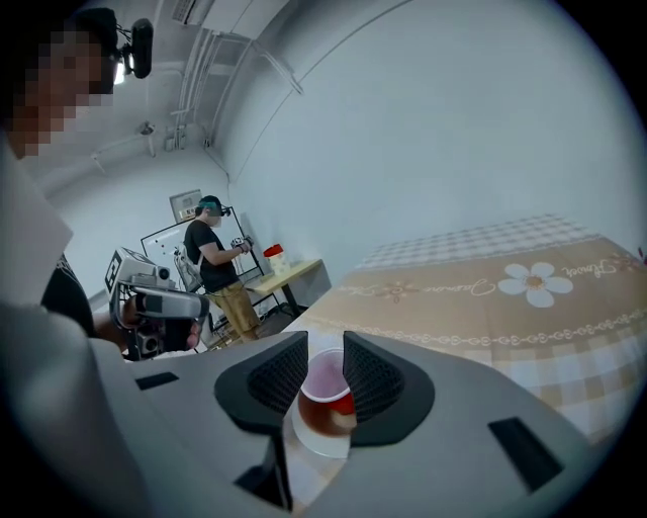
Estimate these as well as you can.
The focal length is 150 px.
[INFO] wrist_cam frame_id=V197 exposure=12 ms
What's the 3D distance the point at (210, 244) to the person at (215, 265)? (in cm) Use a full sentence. A straight line from the point at (210, 244) to the person at (215, 265) would be 16.4 cm long.
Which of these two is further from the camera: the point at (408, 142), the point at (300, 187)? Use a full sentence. In terms of distance to the camera, between the point at (408, 142) and the point at (300, 187) the larger belongs to the point at (300, 187).
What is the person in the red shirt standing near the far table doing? The person by the far table is wearing a black shirt, not a red one, and is holding a device.
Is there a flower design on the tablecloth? Yes, there is.
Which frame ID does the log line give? The frame ID in the log is V197.
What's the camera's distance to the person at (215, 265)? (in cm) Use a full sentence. Seen from the camera, the person at (215, 265) lies at a depth of 101.4 cm.
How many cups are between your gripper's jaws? There is one cup between the jaws.
